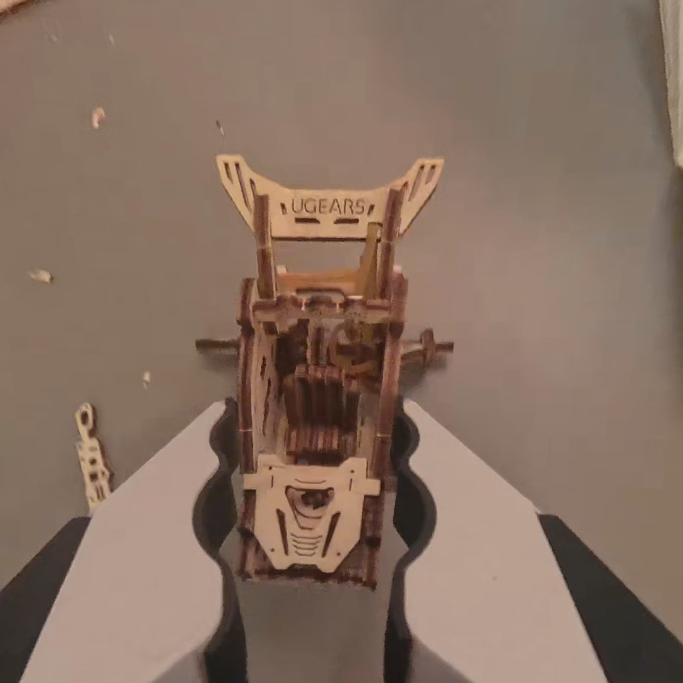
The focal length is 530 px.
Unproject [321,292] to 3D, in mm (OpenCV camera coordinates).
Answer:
(-6, -11, 143)

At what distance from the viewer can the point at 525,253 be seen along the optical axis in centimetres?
21.0

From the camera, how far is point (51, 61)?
258 millimetres

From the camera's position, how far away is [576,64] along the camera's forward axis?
0.236 m

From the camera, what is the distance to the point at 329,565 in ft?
0.401

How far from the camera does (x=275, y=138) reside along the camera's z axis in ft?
0.773

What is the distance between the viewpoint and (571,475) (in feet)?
0.588

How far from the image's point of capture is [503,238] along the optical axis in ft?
0.697

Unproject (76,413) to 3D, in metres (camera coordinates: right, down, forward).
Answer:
(-0.103, 0.029, 0.200)

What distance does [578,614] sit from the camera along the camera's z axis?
0.229ft

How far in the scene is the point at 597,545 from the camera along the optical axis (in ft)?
0.558
